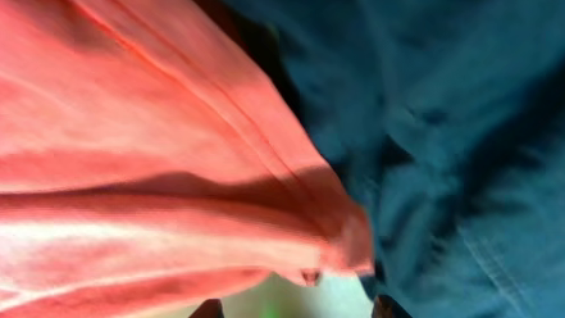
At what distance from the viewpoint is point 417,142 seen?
0.451 ft

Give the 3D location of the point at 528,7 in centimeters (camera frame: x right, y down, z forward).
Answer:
(6.6, -4.1, 11.0)

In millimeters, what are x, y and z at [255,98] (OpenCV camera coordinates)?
(-8, -18, 123)

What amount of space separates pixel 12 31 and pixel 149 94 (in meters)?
0.034

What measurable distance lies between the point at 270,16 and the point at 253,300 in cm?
17.2

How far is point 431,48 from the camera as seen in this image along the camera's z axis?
0.109 metres

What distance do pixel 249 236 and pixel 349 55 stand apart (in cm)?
7.6

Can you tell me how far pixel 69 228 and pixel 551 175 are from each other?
16.3cm

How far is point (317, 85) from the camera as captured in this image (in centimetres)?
12.0

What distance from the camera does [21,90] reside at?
113 mm

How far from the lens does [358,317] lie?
0.259 metres

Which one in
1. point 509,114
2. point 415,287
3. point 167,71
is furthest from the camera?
point 415,287

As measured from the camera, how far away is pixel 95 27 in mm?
103

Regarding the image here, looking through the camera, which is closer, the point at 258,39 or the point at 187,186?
the point at 258,39

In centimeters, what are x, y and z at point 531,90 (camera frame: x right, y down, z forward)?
(8.1, -2.2, 13.3)

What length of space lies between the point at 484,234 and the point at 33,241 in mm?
164

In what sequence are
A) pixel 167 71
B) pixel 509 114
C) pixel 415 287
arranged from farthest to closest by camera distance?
pixel 415 287
pixel 509 114
pixel 167 71

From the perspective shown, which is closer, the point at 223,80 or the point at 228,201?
the point at 223,80

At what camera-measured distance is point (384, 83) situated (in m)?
0.114

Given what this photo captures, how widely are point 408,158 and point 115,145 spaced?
0.320 feet

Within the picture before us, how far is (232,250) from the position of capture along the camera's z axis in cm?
15.9

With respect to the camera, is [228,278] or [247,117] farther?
[228,278]

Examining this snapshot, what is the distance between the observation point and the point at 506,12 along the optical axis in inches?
4.34
